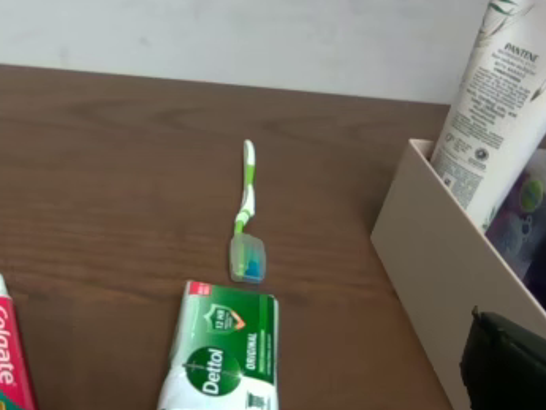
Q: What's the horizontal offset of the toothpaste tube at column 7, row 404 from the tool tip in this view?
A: 93 millimeters left
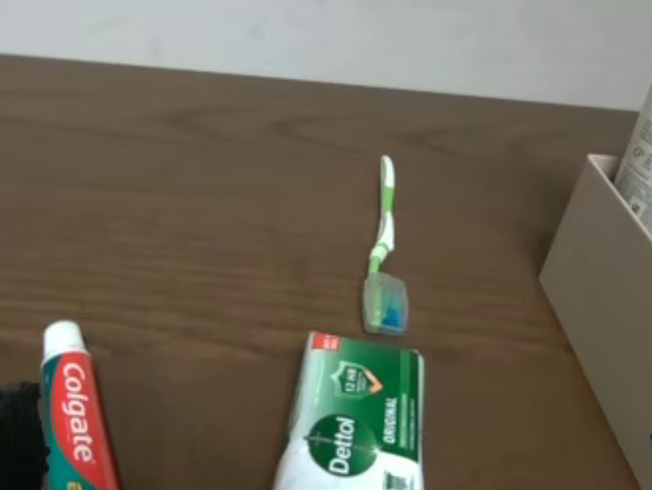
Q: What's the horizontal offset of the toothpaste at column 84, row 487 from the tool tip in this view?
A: 92 millimeters left
